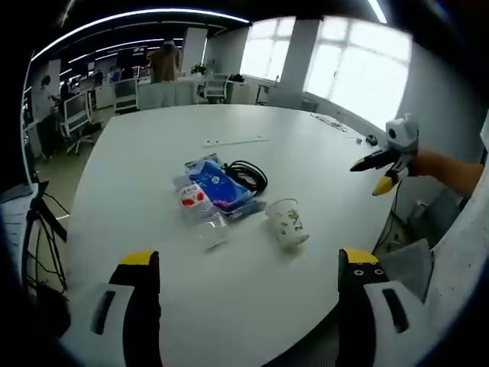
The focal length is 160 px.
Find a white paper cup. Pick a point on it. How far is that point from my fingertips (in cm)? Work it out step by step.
Where the fingertips would meet: pixel (245, 243), depth: about 12.4 cm
White paper cup: pixel (283, 212), depth: about 28.9 cm
Forward = object depth - fingertip depth = 28.9 - 12.4 = 16.5 cm
Right of the fingertips: about 6.6 cm
Down from the fingertips: about 0.6 cm
Distance = sqrt(forward^2 + right^2 + down^2) = sqrt(16.5^2 + 6.6^2 + 0.6^2) = 17.8 cm
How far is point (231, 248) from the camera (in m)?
0.273
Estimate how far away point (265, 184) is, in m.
0.415
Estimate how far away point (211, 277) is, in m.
0.221
